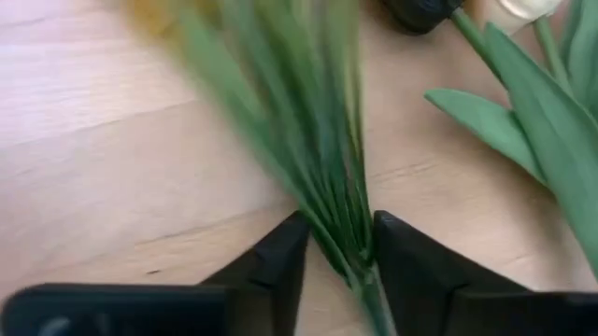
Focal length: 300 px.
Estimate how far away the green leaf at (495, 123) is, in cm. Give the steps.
Physical size ≈ 1.3 cm
Endpoints: (484, 140), (506, 109)
Size in the image = √((506 − 484)² + (140 − 109)²) = 38 px
Depth = focal length × physical size / size in the image = 300 × 1.3 / 38 = 10.3 cm
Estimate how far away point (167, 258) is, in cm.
10.1
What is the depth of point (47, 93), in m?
0.105
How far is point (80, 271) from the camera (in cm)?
9.8
